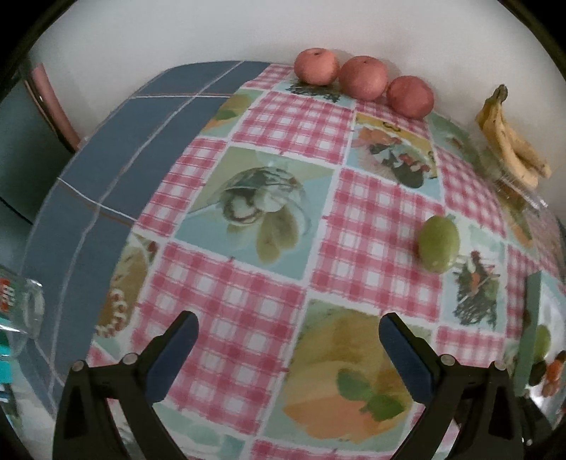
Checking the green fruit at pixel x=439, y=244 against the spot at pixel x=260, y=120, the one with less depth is the green fruit at pixel x=439, y=244.
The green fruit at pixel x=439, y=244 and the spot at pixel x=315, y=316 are 0.115 meters apart.
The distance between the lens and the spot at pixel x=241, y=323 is 0.150 meters.
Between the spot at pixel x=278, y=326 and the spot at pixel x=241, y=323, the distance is 0.027 meters.
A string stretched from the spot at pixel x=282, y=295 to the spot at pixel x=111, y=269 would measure 0.167 meters.
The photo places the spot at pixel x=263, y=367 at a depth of 0.139 meters.
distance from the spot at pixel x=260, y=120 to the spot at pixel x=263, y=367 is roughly 0.257 meters
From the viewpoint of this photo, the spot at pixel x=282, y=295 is 0.159 meters away.
